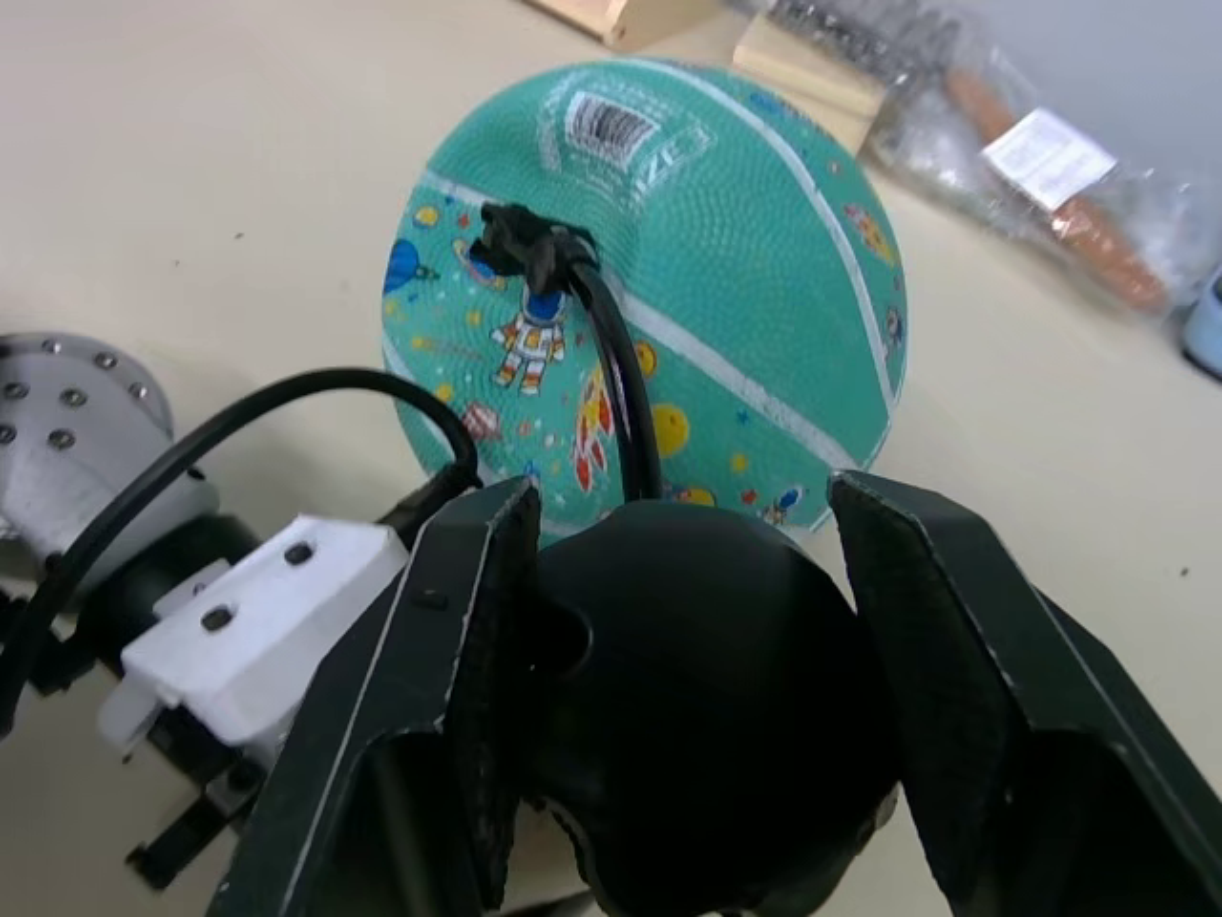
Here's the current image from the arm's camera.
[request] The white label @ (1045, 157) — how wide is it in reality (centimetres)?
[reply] 6.1 centimetres
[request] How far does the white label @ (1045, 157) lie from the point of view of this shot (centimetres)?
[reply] 46.6 centimetres
